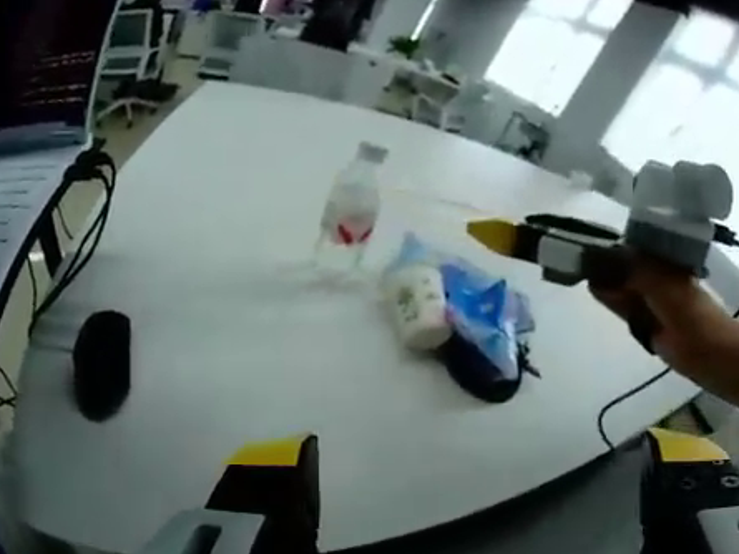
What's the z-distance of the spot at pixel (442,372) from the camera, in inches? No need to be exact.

15 in

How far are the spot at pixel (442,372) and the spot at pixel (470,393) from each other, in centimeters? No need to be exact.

4 cm

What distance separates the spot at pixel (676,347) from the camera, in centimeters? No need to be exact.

17 cm

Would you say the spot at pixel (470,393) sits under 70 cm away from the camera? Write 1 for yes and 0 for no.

1

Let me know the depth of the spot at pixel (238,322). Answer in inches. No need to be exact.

14 in

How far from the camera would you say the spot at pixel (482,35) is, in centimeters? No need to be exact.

407 cm

